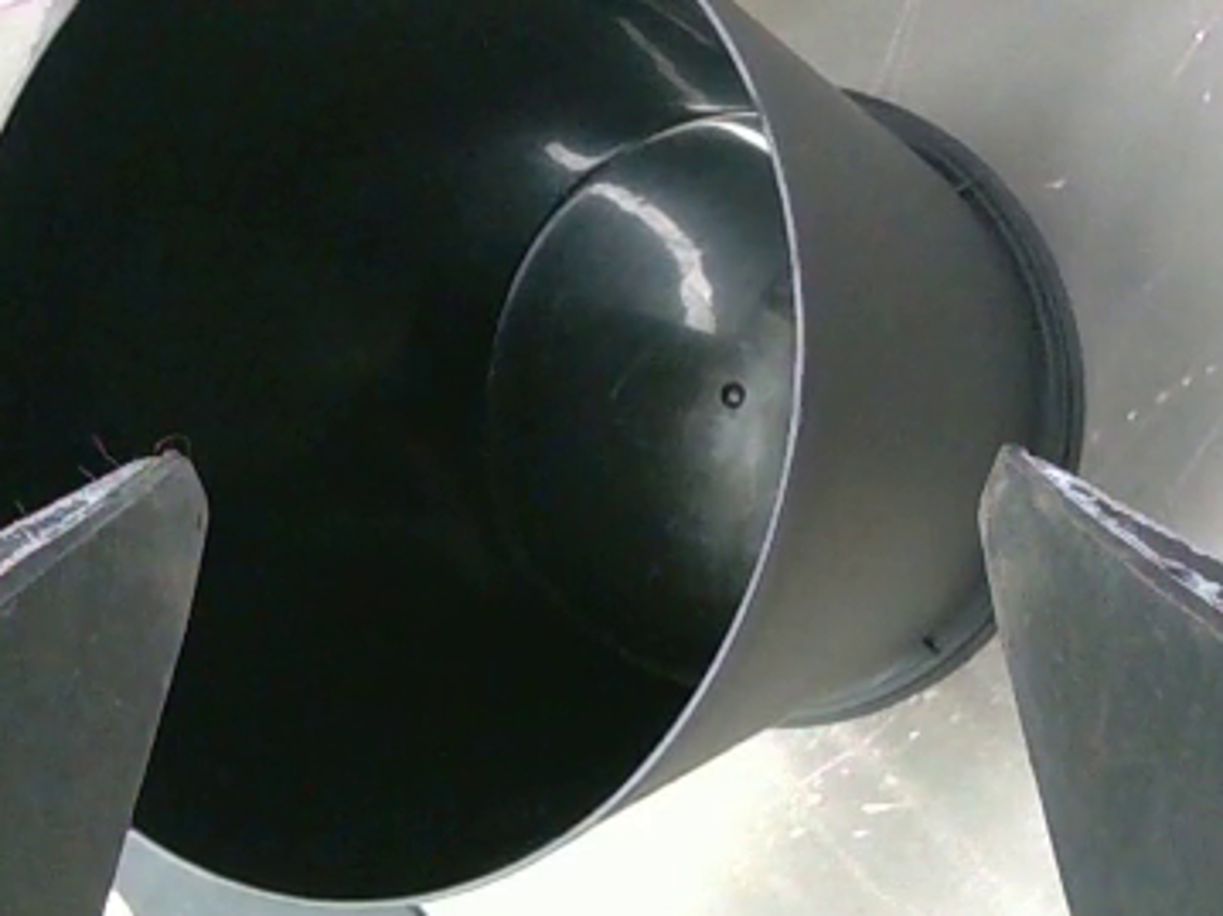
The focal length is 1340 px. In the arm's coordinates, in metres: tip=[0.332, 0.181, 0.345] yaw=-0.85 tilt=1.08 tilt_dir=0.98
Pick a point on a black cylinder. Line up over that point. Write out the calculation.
Black cylinder: at (591, 359)
Going straight down, the gripper lands at: (820, 494)
Gap right in the image ≈ -0.154 m
Gap up in the image ≈ 0.052 m
Image right, in the arm's axes = (cos(yaw), sin(yaw)) = (cos(-0.85), sin(-0.85)) = (0.660, -0.751)
Image up, in the arm's axes = (-sin(yaw), cos(yaw)) = (0.751, 0.660)
Move = gap right · image right + gap up · image up = -0.154 · (0.660, -0.751) + 0.052 · (0.751, 0.660) = (-0.063, 0.150) m
New position = tip + move = (0.332, 0.181) + (-0.063, 0.150) = (0.269, 0.331) m
Length of the move = √((-0.063)² + 0.150²) = 0.163 m
Lined up already (within 0.02 m)? 0.163 ≥ 0.02, so no
